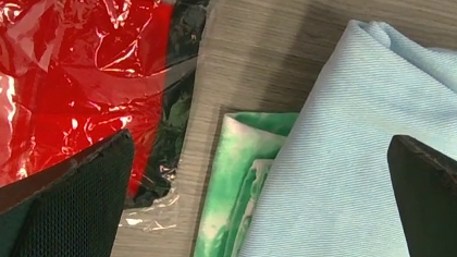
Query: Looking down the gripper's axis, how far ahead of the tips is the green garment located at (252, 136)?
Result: 6.2cm.
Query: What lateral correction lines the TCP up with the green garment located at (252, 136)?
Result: Left 0.9cm.
